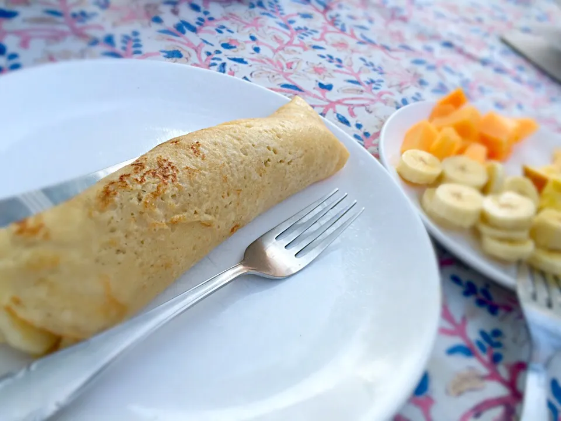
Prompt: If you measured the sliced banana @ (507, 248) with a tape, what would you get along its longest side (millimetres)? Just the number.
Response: 26

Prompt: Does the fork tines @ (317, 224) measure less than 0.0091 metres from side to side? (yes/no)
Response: No.

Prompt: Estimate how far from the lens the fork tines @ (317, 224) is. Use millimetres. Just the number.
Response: 232

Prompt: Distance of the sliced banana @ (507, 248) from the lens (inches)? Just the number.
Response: 9.8

